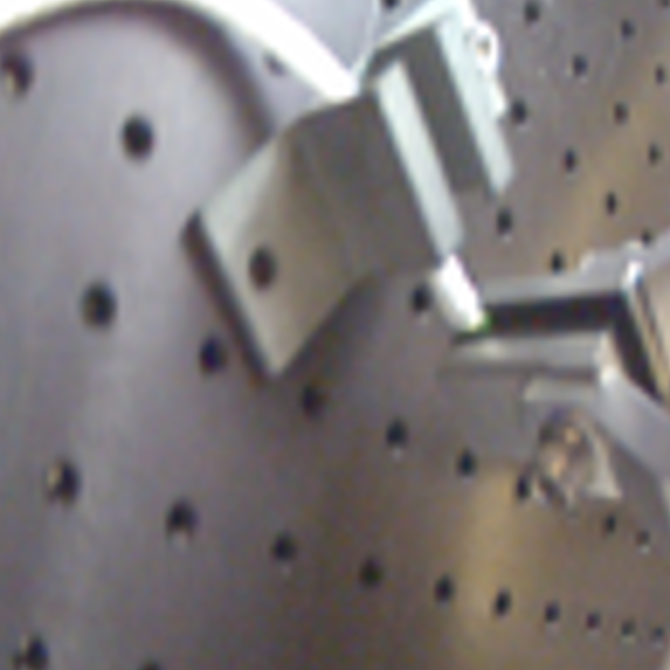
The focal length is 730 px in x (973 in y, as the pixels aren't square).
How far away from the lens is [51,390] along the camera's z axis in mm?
121

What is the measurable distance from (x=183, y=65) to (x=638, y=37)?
6.81 inches

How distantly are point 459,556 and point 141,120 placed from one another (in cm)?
11.3

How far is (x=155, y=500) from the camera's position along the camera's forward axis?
0.13 m

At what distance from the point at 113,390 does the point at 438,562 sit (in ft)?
0.30

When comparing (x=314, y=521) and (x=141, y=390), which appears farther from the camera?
(x=314, y=521)

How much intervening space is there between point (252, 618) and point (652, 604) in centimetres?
17.2

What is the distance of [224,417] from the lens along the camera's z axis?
142 mm

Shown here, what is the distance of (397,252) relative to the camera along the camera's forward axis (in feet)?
0.47

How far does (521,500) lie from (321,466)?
7.1cm

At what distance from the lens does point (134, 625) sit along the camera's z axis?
131 millimetres

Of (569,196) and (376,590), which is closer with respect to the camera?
(376,590)

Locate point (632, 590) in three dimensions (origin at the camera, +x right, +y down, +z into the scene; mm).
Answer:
(106, 68, 237)

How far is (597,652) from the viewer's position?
0.741 ft

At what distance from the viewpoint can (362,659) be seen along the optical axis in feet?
0.54

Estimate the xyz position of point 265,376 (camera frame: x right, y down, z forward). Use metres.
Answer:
(-0.014, 0.006, 0.147)

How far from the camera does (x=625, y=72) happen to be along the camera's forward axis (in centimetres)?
22.7

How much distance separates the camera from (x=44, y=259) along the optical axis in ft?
0.39

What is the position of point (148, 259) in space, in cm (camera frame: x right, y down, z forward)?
(-3.5, -1.1, 13.2)

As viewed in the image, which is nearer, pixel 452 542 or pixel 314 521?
pixel 314 521

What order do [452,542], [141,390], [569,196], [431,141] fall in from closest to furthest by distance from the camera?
[141,390], [431,141], [452,542], [569,196]

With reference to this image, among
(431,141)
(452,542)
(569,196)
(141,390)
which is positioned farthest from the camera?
(569,196)
